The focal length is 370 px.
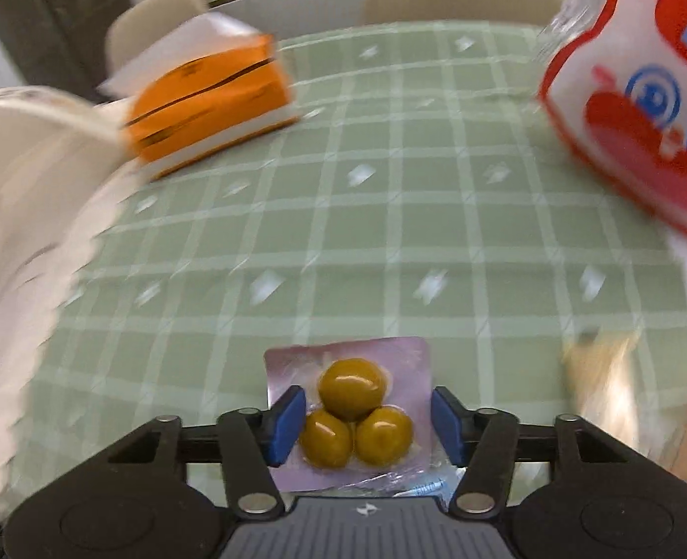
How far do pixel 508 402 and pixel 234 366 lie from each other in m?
0.149

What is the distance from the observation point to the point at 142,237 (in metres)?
0.279

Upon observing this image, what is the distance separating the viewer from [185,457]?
0.251 feet

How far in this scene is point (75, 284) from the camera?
0.894 ft

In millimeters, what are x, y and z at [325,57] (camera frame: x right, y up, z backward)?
(-23, 239, -349)

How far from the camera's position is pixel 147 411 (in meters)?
0.195

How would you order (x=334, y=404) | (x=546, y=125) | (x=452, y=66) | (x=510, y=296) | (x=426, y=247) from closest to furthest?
(x=334, y=404)
(x=510, y=296)
(x=426, y=247)
(x=546, y=125)
(x=452, y=66)

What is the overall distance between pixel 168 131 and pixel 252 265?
16.0 centimetres

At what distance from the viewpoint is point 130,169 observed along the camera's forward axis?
333mm

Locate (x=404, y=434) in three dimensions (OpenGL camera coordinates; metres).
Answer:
(0.022, -0.058, -0.129)

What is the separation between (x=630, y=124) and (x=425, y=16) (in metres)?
0.528

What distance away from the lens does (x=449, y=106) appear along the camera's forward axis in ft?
0.947

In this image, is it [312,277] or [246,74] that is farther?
[246,74]

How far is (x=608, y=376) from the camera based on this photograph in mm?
135

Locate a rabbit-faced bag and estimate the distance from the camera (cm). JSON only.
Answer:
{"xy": [659, 135], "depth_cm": 15.2}

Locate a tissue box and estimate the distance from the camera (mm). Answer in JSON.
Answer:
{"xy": [208, 104], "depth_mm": 277}

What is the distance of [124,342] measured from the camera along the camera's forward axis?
8.93 inches

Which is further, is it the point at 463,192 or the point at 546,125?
the point at 546,125

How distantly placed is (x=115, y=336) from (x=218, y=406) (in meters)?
0.110
